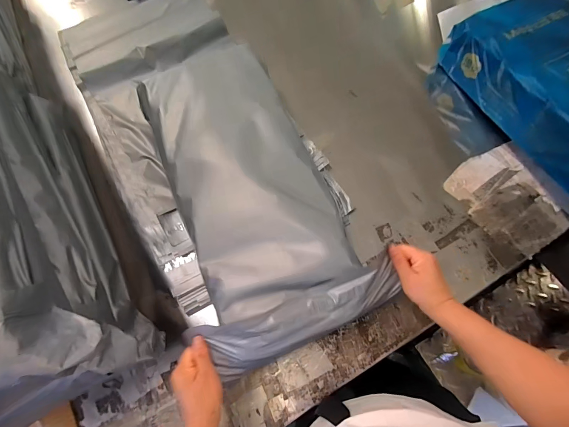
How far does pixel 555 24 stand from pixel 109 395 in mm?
1036

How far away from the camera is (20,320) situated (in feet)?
0.953

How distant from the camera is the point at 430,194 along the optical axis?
2.049 feet

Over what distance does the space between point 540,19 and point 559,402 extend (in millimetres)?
650

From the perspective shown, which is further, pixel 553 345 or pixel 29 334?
pixel 553 345

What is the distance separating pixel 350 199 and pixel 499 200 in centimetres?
28.8

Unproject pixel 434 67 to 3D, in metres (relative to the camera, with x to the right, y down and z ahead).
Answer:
(0.353, -0.344, 0.737)

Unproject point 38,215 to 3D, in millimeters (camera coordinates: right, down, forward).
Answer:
(-339, 3, 432)

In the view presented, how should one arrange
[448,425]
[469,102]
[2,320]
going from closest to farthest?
1. [2,320]
2. [448,425]
3. [469,102]

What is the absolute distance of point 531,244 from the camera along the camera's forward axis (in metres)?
0.585

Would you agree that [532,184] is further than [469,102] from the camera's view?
No

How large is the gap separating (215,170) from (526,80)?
1.870ft

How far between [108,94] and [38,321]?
0.558 meters

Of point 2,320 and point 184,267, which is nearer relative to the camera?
point 2,320

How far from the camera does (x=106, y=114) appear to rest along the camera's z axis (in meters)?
0.692

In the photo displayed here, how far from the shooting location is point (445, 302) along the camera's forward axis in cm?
42.8

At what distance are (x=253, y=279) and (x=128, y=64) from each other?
0.587m

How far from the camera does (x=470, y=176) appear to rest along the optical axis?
630 mm

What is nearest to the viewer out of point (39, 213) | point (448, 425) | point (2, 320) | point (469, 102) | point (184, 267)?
point (2, 320)

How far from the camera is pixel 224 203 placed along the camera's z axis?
19.20 inches

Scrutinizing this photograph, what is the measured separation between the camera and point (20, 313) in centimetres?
29.4

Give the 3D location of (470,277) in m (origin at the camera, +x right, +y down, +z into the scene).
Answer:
(0.340, 0.116, 0.570)

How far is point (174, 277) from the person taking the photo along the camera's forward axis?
22.85 inches
